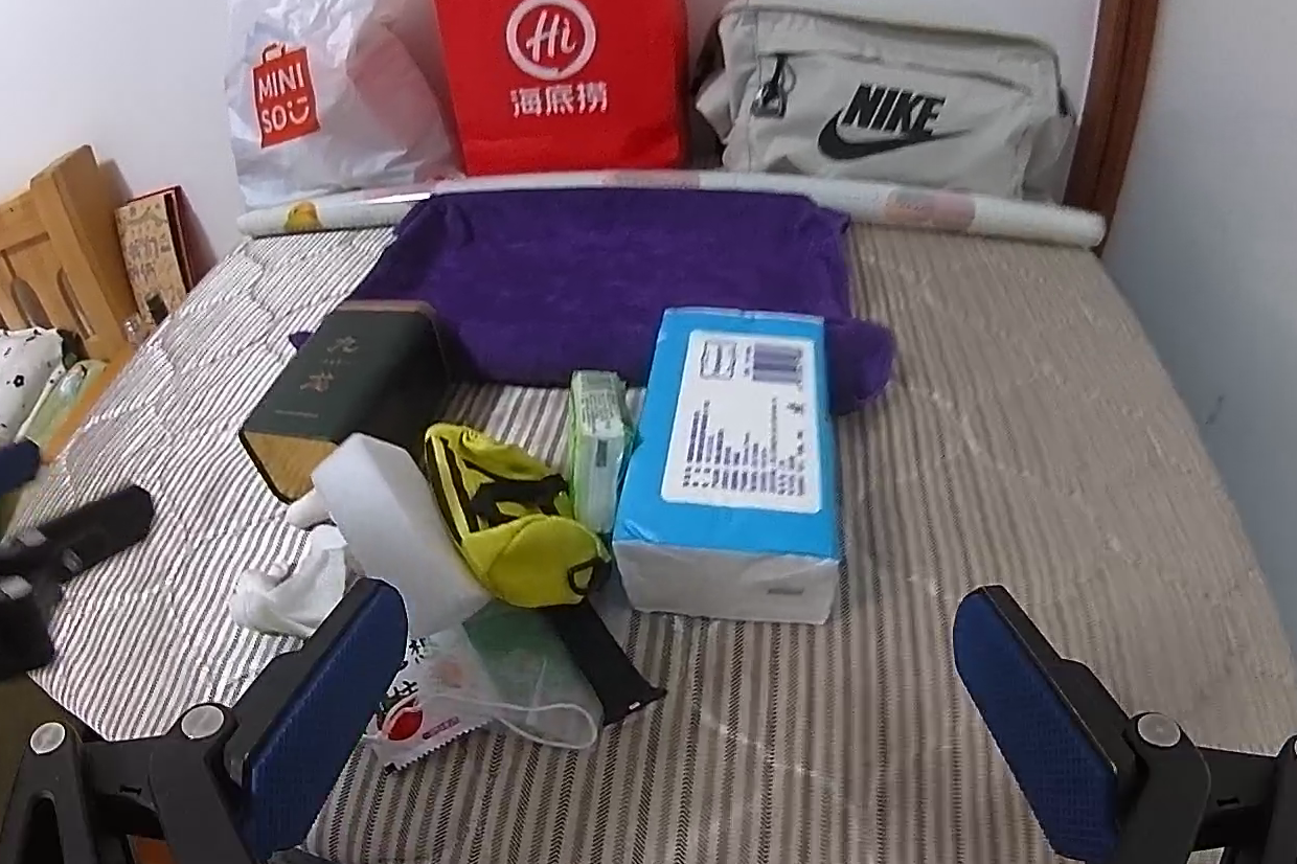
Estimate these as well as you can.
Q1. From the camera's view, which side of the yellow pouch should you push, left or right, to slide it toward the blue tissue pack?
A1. Left.

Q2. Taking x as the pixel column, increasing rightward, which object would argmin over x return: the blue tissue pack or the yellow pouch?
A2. The yellow pouch.

